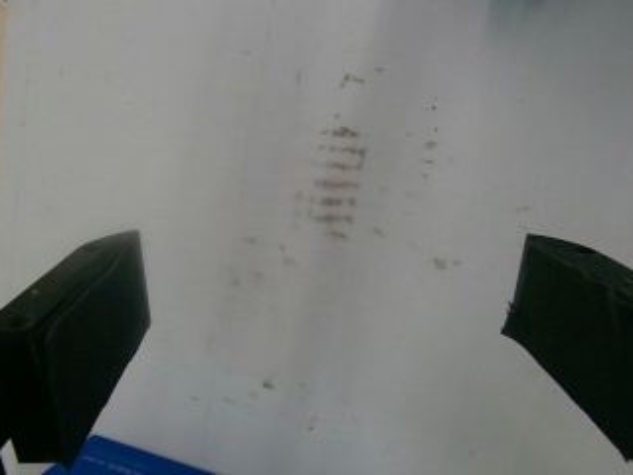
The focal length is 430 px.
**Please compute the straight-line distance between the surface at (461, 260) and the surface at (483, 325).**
4.4 centimetres

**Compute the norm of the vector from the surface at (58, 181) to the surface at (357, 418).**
27.8 centimetres

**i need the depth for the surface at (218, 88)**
28.8 centimetres

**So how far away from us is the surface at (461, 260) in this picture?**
27.8 centimetres

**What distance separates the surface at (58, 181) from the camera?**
31.0 centimetres

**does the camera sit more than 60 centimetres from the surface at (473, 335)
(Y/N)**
N

